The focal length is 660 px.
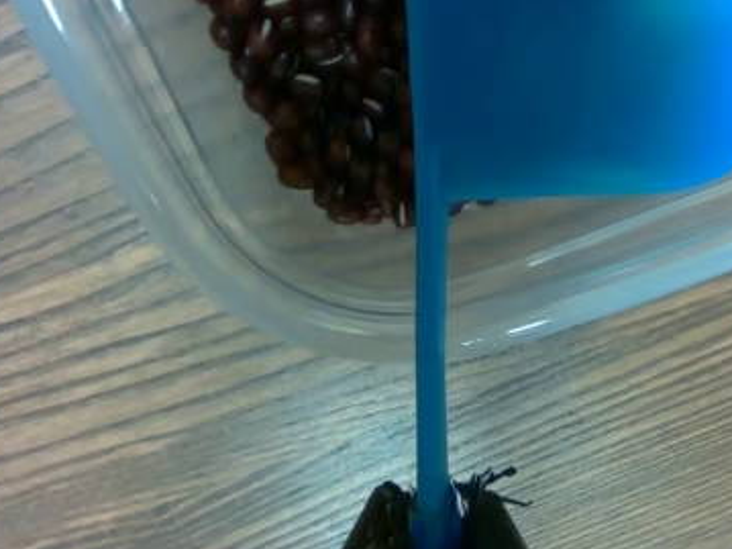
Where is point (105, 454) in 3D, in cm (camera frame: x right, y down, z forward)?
(-7.1, 5.0, 19.3)

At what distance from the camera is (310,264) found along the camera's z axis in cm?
17.4

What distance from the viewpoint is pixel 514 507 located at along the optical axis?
204 millimetres

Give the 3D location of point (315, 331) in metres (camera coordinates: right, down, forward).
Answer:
(-0.013, 0.015, 0.181)

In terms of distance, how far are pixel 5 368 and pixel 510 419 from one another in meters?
0.14

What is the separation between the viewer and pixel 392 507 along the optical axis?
8.5 centimetres

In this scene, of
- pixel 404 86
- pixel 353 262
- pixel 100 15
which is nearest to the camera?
pixel 404 86

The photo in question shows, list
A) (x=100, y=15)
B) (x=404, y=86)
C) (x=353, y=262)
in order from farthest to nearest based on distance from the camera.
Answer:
1. (x=353, y=262)
2. (x=100, y=15)
3. (x=404, y=86)

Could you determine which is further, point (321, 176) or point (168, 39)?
point (168, 39)

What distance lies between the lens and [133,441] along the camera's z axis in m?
0.19

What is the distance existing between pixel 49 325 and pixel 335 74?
103 millimetres

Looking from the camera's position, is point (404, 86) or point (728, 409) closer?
point (404, 86)

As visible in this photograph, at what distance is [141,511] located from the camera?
0.20 metres

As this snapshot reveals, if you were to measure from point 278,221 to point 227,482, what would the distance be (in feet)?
0.26

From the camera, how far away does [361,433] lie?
0.631 ft

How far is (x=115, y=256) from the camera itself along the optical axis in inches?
6.79

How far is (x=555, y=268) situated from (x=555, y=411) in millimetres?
46

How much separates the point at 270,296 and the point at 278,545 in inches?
3.24

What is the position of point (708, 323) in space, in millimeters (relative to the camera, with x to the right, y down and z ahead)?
(100, 14, 182)

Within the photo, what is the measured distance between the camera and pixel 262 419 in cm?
19.0

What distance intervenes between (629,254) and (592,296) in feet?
0.05

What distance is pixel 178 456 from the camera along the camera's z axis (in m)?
0.19

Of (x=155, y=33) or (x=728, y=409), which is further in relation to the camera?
(x=728, y=409)
